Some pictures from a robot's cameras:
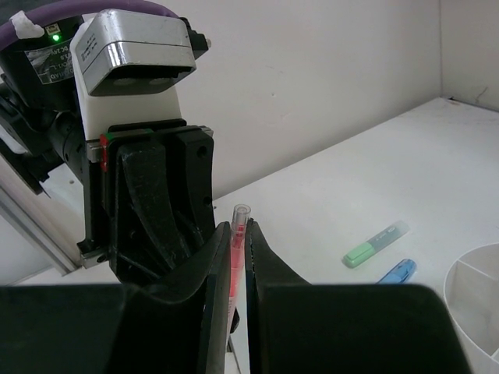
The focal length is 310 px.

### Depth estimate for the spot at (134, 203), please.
About 6.3 inches.

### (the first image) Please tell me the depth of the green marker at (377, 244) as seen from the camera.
It's roughly 18.9 inches from the lens.

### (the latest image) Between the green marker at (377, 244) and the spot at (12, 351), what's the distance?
About 19.9 inches apart.

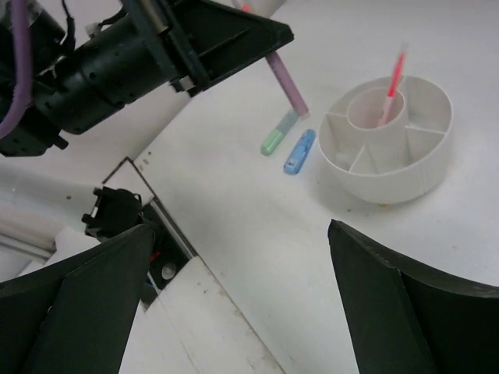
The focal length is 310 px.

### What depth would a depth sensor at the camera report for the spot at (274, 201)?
The spot at (274, 201) sits about 19.4 inches away.

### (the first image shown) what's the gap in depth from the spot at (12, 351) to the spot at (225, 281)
It's 2.7 inches farther away.

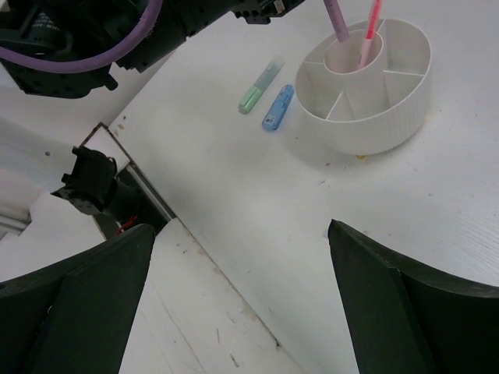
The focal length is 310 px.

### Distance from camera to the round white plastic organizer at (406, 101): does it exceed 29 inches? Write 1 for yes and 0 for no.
0

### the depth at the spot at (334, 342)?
12.7 inches, roughly.

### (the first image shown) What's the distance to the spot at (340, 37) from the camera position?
Estimated at 26.6 inches.

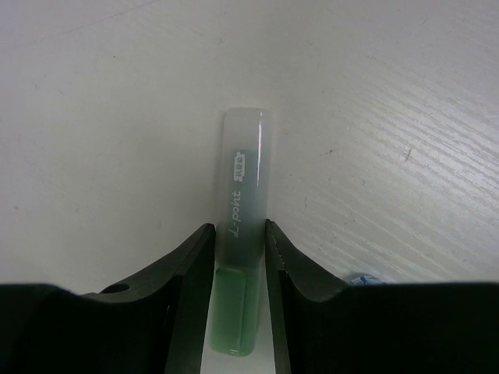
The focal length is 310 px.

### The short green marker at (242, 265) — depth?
Looks like 5.6 inches.

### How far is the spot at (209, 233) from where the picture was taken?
I'd estimate 5.0 inches.

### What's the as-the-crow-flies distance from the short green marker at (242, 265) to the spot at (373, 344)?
approx 4.6 inches

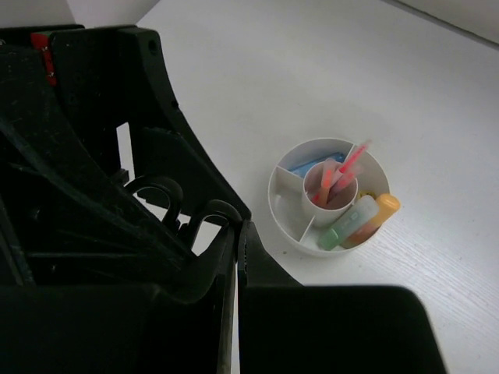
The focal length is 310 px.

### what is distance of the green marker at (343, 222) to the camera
Around 14.2 inches.

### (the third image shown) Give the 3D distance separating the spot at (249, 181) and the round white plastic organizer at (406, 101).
About 9.4 inches apart.

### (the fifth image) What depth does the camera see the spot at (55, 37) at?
Roughly 4.7 inches from the viewpoint.

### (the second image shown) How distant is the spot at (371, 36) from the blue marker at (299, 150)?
They're about 10.8 inches apart.

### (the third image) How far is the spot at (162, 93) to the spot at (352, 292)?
Around 26.2 inches.

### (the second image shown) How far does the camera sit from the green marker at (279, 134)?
Approximately 21.5 inches.

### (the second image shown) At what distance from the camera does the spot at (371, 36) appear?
Somewhere near 22.4 inches.

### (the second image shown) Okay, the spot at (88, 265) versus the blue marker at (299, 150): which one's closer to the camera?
The spot at (88, 265) is in front.

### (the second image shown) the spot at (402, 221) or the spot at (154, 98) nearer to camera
The spot at (402, 221) is in front.

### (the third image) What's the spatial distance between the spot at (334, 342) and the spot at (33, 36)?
Close to 14.9 inches.

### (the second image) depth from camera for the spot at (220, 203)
Estimated at 21.6 inches.

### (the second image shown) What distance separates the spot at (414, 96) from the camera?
Maybe 14.7 inches.

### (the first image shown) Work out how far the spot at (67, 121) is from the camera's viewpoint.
That's 8.5 inches.

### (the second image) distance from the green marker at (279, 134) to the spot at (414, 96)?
approx 9.0 inches

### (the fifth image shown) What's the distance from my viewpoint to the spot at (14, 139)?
Close to 3.7 inches.

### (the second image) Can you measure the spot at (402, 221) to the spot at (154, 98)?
I'd say 24.7 inches.

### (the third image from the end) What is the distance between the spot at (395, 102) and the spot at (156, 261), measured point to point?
15.9 inches or so.

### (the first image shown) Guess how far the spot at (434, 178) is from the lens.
It's 22.3 inches away.

